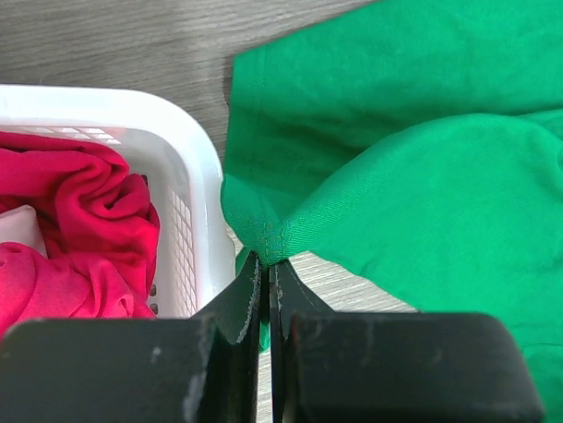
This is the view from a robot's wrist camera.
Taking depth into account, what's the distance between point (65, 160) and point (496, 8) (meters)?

0.295 m

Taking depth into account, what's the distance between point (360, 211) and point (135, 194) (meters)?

0.155 m

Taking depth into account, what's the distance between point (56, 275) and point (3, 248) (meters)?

0.023 m

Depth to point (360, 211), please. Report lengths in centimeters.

26.7 cm

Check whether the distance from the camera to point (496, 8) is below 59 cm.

yes

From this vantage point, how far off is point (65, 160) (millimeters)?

162 mm

